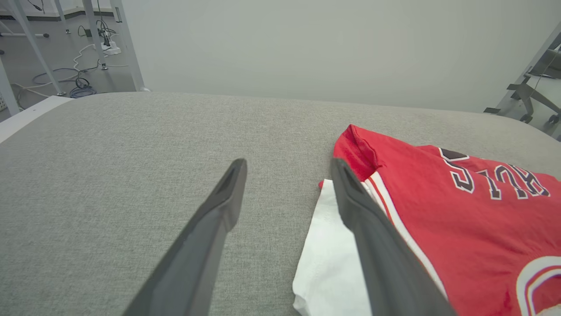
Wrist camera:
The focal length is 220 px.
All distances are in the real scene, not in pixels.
straight-line distance the point at (238, 73) to the point at (117, 218) - 20 inches.
distant one of the point at (296, 62), the point at (460, 254) - The point at (296, 62).
depth at the point at (439, 165) - 9 inches.
